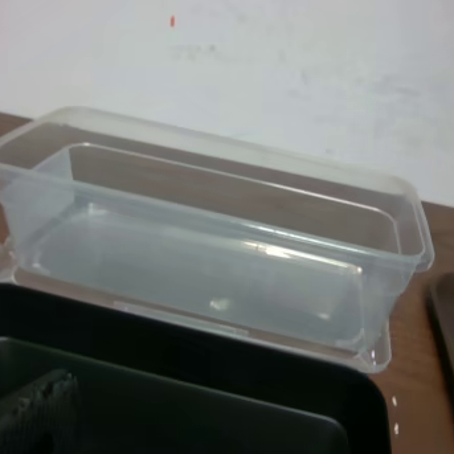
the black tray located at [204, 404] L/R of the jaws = left
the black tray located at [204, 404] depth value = 10.9 inches
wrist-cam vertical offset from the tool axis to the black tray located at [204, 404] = 5.7 inches down
